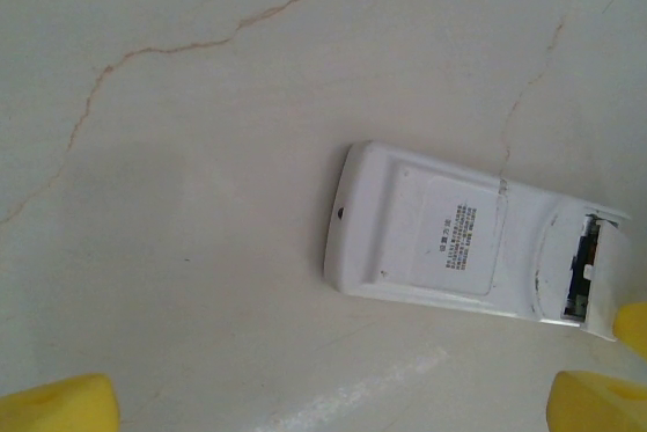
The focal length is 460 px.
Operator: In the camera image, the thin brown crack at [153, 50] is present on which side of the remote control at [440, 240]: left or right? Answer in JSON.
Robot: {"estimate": "left"}
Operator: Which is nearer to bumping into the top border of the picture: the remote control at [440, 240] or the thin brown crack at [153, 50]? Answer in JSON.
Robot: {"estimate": "the thin brown crack"}
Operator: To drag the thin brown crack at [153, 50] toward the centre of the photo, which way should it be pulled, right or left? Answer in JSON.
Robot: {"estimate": "right"}
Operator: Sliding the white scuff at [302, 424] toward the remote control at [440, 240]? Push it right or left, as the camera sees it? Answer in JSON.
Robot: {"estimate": "right"}
